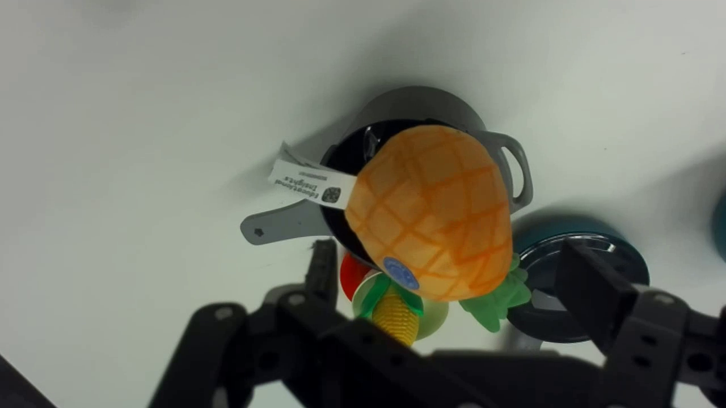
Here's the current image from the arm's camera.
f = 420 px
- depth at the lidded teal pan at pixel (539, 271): 32.9 cm
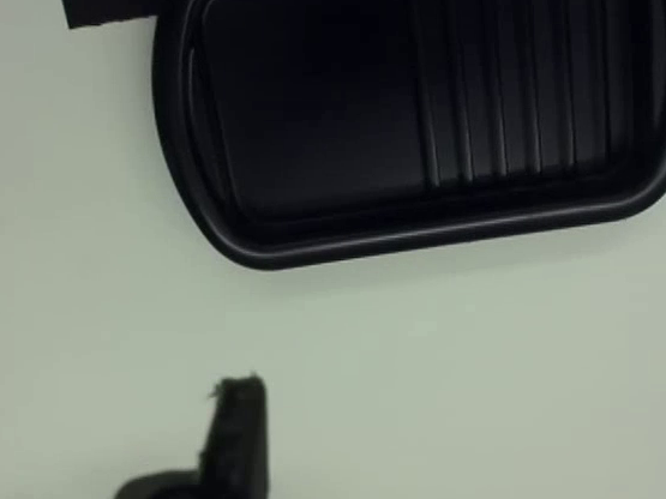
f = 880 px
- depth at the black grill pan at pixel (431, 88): 44.6 cm
